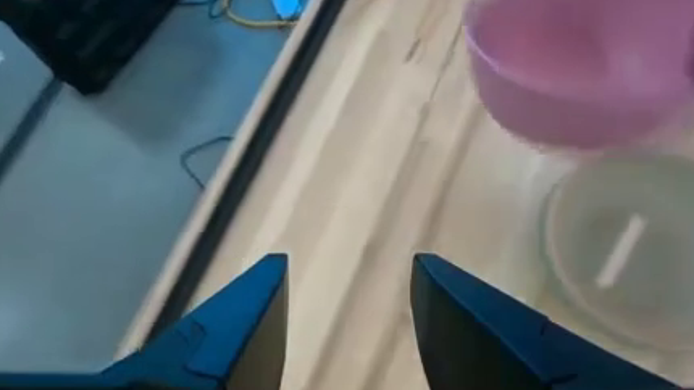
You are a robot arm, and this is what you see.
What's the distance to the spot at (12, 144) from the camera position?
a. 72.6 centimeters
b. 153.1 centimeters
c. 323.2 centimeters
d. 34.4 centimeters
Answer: b
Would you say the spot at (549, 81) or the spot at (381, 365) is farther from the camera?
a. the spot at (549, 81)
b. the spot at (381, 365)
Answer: b
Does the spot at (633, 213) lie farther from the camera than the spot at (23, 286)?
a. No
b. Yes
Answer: a
